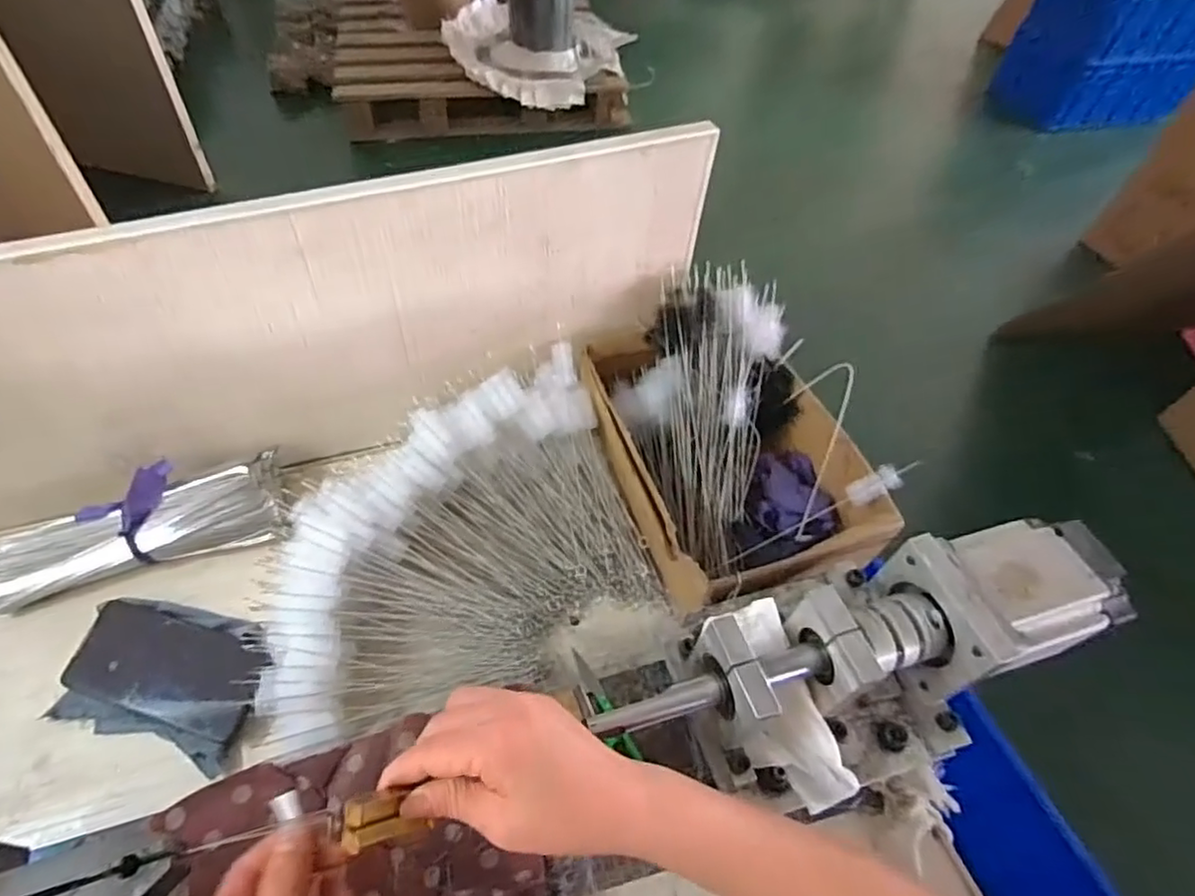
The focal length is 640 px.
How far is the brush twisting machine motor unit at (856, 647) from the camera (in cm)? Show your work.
Opposite edges: (589, 725), (1134, 612)
Actual size: about 36.6 cm
Size in pixels = sqrt((1134 - 589)^2 + (725 - 612)^2) = 557 px
Distance from the camera = focal length * actual size / size in pixels = 640 * 36.6 / 557 = 42.1 cm
